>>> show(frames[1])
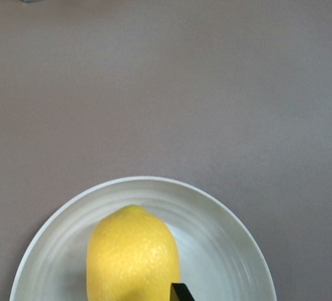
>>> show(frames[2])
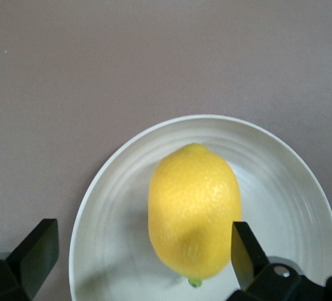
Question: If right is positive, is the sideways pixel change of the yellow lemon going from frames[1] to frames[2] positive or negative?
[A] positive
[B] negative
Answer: A

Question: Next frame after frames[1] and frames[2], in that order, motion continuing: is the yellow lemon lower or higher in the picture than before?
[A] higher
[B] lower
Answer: A

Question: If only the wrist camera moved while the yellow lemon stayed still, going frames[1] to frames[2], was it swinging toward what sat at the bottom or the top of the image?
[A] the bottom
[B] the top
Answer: A

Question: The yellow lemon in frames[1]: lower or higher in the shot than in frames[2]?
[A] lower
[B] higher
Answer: A

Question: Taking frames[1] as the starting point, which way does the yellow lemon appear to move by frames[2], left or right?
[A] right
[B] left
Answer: A

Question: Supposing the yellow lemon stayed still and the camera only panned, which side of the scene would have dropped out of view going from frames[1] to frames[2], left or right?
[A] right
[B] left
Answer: A

